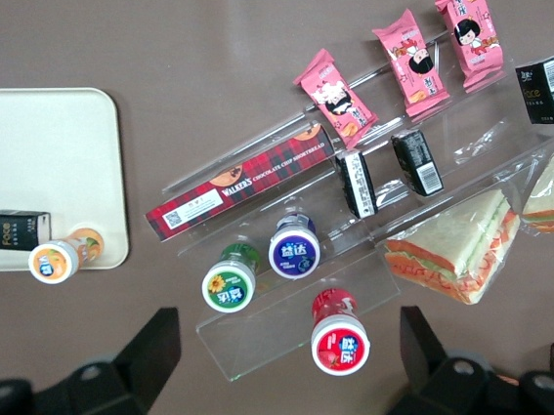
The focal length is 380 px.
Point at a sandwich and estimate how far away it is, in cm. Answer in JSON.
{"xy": [452, 253], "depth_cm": 33.4}
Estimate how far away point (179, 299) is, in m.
0.584
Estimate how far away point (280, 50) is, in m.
0.533
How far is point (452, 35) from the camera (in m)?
0.485
